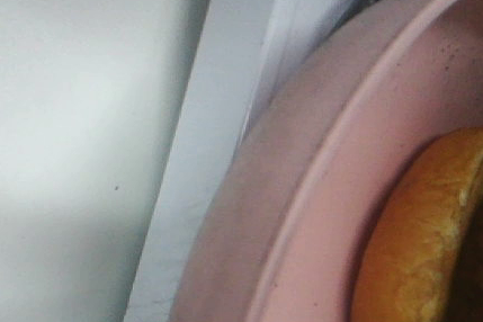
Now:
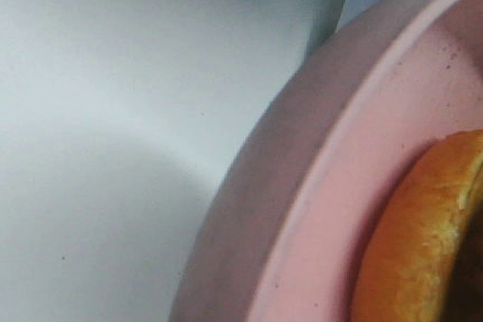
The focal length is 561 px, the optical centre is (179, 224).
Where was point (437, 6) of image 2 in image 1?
moved
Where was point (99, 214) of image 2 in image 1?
out of view
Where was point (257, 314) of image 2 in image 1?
moved
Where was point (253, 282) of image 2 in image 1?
moved
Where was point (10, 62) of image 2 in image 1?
out of view
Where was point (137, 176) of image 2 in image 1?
out of view
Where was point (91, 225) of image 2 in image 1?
out of view
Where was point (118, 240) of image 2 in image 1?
out of view
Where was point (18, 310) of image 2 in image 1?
out of view
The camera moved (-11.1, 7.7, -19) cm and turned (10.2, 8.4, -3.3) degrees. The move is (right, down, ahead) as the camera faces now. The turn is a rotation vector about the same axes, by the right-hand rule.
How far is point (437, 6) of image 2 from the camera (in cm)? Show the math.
Same point in image 1: it moved, so can't triangulate
Estimated depth ≈ 9.1 cm
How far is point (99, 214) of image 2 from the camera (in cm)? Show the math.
Same point in image 1: out of view, so can't triangulate
Estimated depth ≈ 27.0 cm
